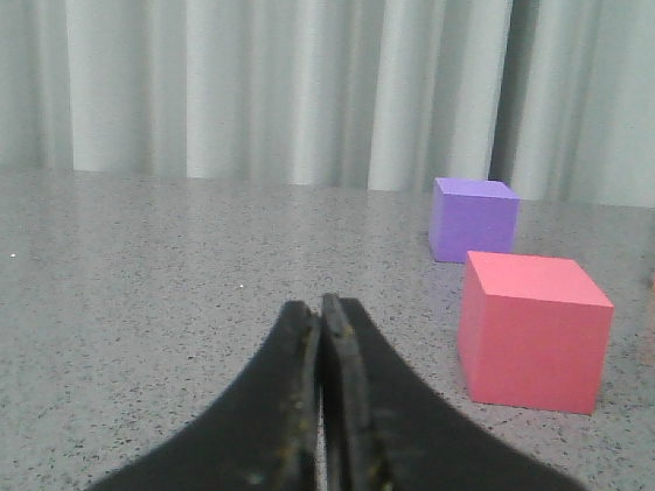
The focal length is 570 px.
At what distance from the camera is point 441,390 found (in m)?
0.31

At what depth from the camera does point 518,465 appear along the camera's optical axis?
6.5 centimetres

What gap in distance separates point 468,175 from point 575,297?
1.466 feet

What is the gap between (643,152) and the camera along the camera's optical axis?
691 mm

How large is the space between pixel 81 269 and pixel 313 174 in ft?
1.15

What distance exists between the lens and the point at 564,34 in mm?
651

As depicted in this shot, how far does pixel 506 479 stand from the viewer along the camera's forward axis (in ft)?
0.20

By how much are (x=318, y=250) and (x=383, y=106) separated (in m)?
0.26

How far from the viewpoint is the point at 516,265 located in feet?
1.05

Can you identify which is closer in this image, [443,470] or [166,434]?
[443,470]

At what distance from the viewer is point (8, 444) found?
0.827ft

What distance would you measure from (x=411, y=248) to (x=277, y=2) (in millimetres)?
360

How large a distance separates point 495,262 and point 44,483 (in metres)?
0.24

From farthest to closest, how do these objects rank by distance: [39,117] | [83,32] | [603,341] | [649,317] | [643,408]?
1. [39,117]
2. [83,32]
3. [649,317]
4. [643,408]
5. [603,341]

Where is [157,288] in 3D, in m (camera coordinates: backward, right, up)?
(-0.406, -0.120, -0.030)

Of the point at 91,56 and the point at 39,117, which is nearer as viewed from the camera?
the point at 91,56

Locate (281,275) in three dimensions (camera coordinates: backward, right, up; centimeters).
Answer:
(-44.1, -3.5, -2.3)

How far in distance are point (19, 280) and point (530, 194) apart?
56.8cm

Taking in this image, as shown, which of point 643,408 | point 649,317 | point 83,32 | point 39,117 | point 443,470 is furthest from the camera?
point 39,117

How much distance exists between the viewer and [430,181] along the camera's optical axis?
739mm

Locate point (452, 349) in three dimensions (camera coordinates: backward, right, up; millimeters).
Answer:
(-351, 75, -62)

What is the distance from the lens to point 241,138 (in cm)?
73.0

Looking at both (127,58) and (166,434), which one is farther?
(127,58)
